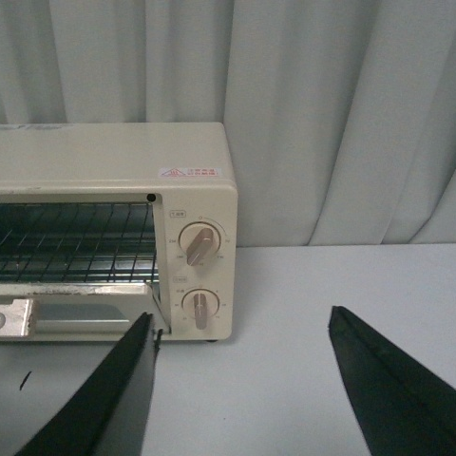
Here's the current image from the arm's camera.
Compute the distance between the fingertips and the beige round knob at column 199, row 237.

22.4 centimeters, roughly.

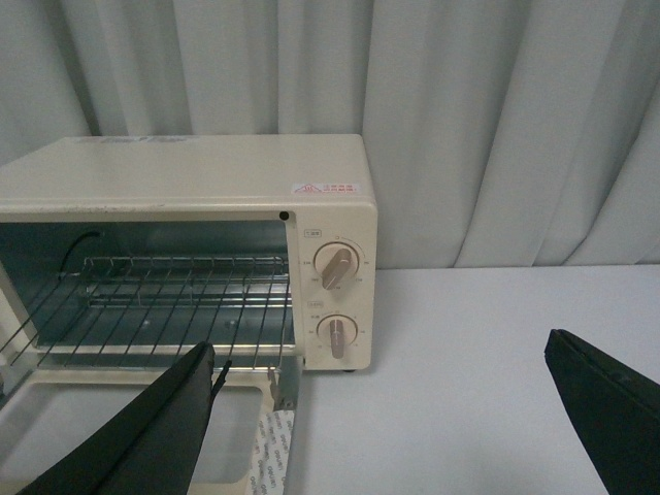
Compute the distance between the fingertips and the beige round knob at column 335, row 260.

22.7 centimeters, roughly.

